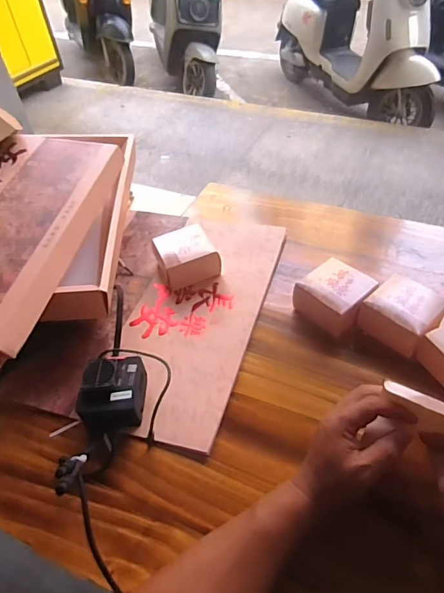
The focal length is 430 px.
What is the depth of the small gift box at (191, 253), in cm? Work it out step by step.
Endpoints: (158, 270), (217, 250)
Real size ≈ 10.2 cm
Size in pixels = √((217 − 158)² + (270 − 250)²) = 62 px
Distance = focal length × real size / size in pixels = 430 × 10.2 / 62 = 70.7 cm
